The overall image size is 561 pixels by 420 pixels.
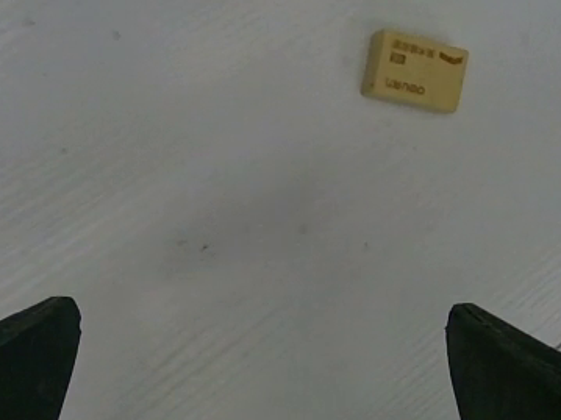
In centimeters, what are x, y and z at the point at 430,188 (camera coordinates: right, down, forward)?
(5.5, -0.8, 22.7)

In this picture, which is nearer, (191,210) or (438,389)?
(191,210)

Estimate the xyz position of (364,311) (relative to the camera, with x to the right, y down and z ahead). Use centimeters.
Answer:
(3.1, 3.8, 22.6)

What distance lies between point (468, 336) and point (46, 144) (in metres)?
0.136

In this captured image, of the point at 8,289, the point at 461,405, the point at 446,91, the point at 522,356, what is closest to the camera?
the point at 522,356

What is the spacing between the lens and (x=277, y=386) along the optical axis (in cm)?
22.0

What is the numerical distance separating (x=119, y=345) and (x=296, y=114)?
3.87 inches

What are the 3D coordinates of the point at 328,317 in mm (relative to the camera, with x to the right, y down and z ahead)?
(18, 40, 222)

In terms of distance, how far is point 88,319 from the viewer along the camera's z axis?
0.654 ft

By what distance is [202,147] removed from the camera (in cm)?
20.3

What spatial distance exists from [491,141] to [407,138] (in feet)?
0.115

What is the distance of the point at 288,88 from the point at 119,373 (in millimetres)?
112

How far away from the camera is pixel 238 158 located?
8.13 inches

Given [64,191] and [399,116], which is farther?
[399,116]

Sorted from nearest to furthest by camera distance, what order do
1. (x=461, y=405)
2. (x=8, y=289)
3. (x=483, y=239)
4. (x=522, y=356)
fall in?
(x=522, y=356), (x=461, y=405), (x=8, y=289), (x=483, y=239)

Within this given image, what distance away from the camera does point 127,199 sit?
198mm

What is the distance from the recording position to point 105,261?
199 millimetres

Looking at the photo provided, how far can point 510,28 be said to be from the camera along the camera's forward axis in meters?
0.228

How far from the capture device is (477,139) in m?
0.230

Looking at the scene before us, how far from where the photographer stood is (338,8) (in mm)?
210

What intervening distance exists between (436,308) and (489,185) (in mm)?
51

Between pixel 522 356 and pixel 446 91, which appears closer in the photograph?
pixel 522 356

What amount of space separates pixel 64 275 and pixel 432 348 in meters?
0.139
